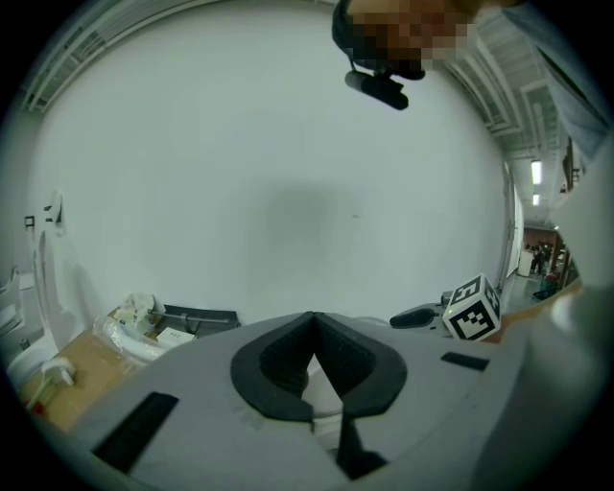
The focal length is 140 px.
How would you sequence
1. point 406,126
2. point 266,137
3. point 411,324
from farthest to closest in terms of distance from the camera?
point 406,126 → point 266,137 → point 411,324

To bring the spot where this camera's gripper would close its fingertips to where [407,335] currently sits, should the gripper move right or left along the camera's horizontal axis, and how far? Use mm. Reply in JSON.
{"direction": "right", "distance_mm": 49}

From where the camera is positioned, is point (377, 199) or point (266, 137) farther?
point (377, 199)

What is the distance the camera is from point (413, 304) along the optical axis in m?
0.583

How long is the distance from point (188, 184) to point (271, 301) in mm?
459

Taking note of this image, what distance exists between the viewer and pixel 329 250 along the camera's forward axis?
466 mm

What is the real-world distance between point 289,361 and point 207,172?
500 millimetres

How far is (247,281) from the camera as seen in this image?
42.9 centimetres

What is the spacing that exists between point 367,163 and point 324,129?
0.622 ft

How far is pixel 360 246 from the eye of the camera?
0.486 metres

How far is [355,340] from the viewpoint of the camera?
67 millimetres

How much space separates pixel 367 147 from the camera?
0.447 m

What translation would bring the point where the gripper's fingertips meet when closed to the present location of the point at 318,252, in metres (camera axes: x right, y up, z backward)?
(0.025, 0.027, -0.349)

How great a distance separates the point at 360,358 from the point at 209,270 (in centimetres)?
47.8

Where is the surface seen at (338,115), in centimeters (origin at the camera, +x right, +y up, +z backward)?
(10.9, 46.2, -41.0)

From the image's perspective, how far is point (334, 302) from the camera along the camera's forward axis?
494mm

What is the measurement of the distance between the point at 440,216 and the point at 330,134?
0.643 m

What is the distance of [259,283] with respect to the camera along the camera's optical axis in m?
0.436

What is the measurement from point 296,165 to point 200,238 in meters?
0.369

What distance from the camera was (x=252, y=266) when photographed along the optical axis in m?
0.426

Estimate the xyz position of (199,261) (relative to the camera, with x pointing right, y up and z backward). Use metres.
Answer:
(-0.340, -0.053, -0.391)

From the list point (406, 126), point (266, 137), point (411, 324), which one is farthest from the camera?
point (406, 126)

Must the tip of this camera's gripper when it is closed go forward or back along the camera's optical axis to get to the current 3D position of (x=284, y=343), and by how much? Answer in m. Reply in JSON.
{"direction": "back", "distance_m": 0.035}

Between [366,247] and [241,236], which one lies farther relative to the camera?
[366,247]

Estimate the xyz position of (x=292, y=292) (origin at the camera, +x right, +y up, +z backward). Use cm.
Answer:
(-5.1, -16.0, -46.0)

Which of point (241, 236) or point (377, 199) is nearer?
point (241, 236)

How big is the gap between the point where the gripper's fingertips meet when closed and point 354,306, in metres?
0.474
